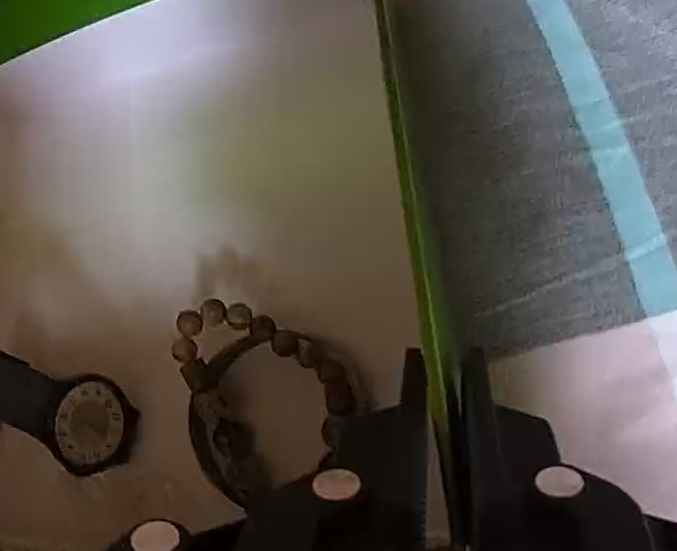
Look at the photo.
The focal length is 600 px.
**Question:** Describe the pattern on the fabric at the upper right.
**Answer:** Grey with a light blue stripe

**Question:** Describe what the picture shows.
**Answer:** A black gripper straddles the thin green edge of a pale-sided container or panel, with a dark watch and a beaded bracelet on the left and grey fabric with a light blue stripe on the right.

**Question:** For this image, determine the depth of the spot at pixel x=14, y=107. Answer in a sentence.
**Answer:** The spot at pixel x=14, y=107 appears at a camera distance of 26.8 centimetres.

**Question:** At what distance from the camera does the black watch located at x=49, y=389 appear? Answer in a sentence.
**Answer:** The distance between the lens and the black watch located at x=49, y=389 is 17.2 centimetres.

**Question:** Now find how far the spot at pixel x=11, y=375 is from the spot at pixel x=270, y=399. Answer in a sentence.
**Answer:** The estimated distance from the spot at pixel x=11, y=375 to the spot at pixel x=270, y=399 is 8.6 centimetres.

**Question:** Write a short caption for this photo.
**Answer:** Gripper near a watch and beaded bracelet

